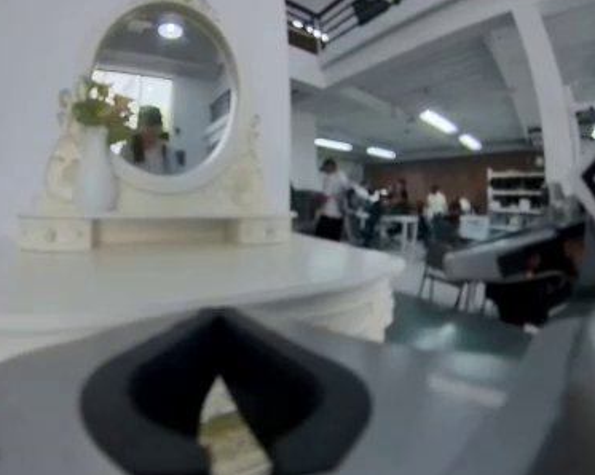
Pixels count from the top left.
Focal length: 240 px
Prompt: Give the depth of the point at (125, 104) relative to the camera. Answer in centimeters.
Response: 38.8 cm.

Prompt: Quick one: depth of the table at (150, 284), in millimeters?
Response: 316 mm.

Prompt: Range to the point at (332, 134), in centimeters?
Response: 527.4 cm.

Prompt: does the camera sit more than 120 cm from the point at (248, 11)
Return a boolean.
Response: False

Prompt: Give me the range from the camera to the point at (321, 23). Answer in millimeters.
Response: 2722 mm.

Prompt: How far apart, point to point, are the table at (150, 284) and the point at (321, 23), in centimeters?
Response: 395.1 cm.

